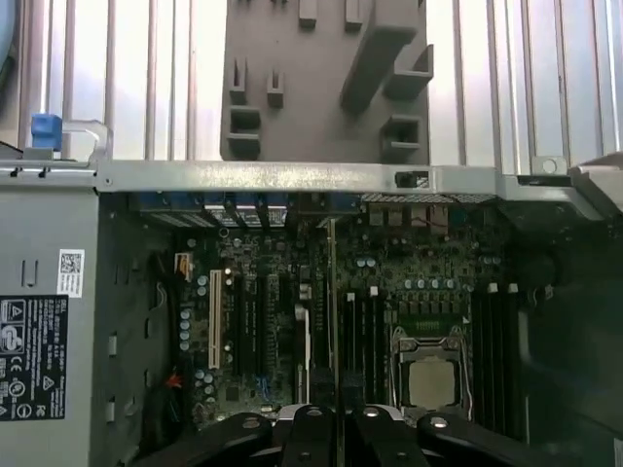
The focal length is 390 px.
Find the distance between the spot at pixel (171, 363) and the camera. Tell me briefly. Answer: Somewhere near 33.5 cm.
Order the spot at pixel (60, 241) and the spot at pixel (219, 197) by distance to the camera: which is closest? Tell me briefly. Answer: The spot at pixel (60, 241).
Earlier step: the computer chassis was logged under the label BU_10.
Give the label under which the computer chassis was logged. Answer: BU_10
For this image, determine the depth of the spot at pixel (287, 366). Tell me briefly. Answer: The camera is 35.2 cm from the spot at pixel (287, 366).
Can you tell how far the socket at (431, 376) is from the camera? Tell me briefly. Answer: Somewhere near 35.6 cm.
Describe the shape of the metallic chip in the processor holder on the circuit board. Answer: It is roughly square with slightly cut corners.
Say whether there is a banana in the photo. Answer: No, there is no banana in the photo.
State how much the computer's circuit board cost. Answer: I can't tell what the circuit board cost from the photo.
